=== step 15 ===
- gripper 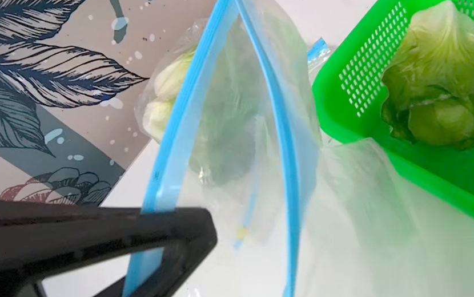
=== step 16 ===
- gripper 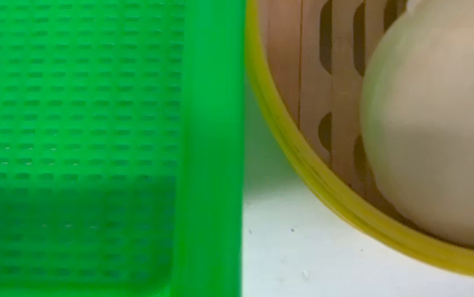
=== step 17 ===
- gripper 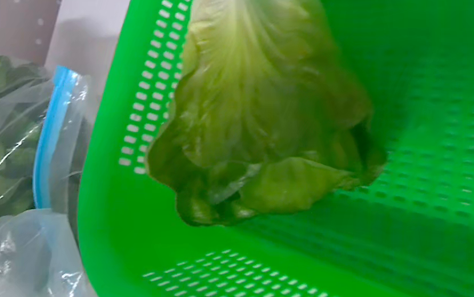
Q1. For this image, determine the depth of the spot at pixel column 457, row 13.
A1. around 22.1 centimeters

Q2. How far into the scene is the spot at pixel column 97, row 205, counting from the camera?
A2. around 26.9 centimeters

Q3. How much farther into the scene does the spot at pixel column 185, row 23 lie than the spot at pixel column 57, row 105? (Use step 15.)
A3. around 10.6 centimeters

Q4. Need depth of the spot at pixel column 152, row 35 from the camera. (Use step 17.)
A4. around 28.0 centimeters

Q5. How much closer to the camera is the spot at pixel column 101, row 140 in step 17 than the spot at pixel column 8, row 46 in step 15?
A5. 28.3 centimeters

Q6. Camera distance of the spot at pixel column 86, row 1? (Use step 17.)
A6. around 54.2 centimeters

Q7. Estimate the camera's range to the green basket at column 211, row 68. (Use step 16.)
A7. around 8.9 centimeters

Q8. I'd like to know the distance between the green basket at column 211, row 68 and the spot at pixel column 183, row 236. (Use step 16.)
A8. around 3.5 centimeters

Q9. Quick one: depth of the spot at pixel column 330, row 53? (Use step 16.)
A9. around 16.1 centimeters

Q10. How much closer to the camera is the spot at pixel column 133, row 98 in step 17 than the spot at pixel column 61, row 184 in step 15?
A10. 39.3 centimeters

